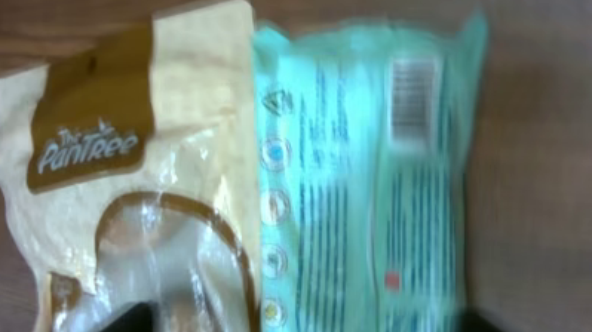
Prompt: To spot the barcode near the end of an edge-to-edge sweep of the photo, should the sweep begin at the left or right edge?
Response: Left.

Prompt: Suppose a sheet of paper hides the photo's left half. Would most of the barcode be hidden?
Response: No.

